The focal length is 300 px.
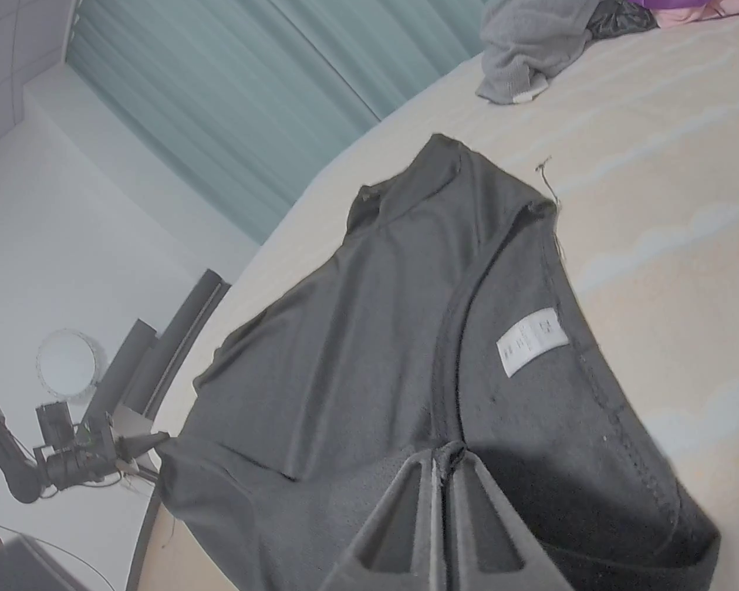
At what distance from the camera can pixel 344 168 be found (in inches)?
35.51

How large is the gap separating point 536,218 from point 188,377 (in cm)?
85.4

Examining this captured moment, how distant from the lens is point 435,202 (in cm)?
26.8

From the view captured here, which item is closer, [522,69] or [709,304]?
[709,304]

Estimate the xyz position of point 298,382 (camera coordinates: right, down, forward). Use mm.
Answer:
(-60, 72, 250)

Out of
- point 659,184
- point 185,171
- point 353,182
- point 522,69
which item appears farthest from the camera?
point 185,171

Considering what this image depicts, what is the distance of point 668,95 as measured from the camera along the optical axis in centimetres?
12.5

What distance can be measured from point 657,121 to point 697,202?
0.298 ft

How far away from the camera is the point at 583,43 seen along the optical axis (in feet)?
0.888

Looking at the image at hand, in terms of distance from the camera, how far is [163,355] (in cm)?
195.9

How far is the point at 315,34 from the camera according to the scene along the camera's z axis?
129.5cm

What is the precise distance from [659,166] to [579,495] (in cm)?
16.9

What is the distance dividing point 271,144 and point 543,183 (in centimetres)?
212.5

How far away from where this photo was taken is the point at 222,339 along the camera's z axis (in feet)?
2.098

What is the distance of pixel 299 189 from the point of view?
2.171 meters

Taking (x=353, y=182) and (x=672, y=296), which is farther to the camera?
(x=353, y=182)

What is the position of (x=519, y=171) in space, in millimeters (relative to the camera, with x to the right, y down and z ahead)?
(114, -98, 206)

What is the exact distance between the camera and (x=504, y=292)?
0.146 meters

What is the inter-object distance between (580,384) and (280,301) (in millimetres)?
372

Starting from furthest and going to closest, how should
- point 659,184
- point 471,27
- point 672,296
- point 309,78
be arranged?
point 309,78, point 471,27, point 659,184, point 672,296

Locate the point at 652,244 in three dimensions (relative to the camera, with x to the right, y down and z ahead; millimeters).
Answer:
(122, -23, 95)

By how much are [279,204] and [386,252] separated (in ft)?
7.502
